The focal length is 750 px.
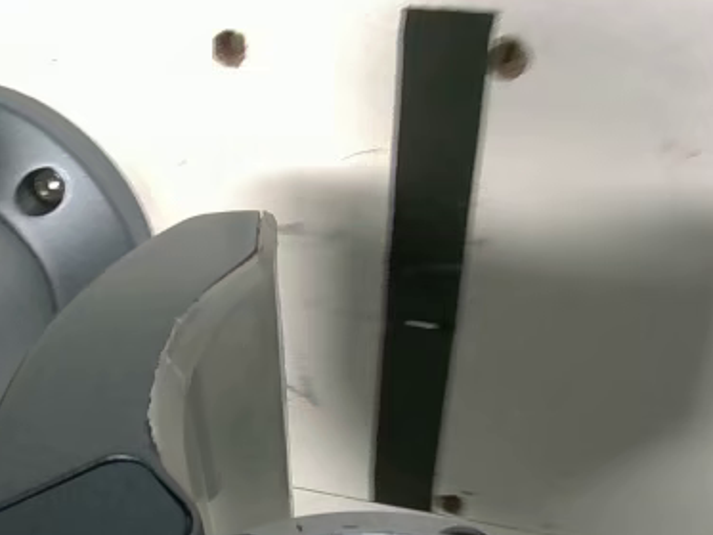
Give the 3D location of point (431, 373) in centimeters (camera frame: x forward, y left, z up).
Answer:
(21.2, -2.0, -3.0)

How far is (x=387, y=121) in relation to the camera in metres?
0.181

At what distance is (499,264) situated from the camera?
0.636 ft

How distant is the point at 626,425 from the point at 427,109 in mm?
103

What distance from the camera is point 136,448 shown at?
0.073 meters

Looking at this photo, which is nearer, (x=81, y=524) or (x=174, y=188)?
(x=81, y=524)

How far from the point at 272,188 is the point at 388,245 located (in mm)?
34

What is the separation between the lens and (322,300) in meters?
0.207

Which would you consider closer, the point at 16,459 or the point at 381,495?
the point at 16,459

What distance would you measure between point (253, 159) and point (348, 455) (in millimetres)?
98

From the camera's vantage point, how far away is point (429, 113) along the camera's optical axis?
179 millimetres

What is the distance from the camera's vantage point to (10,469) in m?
0.072

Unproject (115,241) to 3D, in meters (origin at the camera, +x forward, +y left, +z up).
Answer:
(0.193, 0.064, 0.007)

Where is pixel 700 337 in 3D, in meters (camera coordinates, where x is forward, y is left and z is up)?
(0.195, -0.085, -0.017)

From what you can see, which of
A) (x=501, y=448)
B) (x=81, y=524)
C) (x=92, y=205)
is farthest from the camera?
(x=501, y=448)

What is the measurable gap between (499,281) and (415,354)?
3.2 cm

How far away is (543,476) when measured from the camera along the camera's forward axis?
22.3 cm

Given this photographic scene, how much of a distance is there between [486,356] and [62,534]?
0.155m

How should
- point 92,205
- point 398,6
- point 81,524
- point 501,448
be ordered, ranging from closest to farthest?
1. point 81,524
2. point 398,6
3. point 92,205
4. point 501,448

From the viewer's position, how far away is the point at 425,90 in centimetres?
17.6

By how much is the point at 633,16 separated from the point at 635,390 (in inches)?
3.77

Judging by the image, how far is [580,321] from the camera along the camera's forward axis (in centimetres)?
19.8
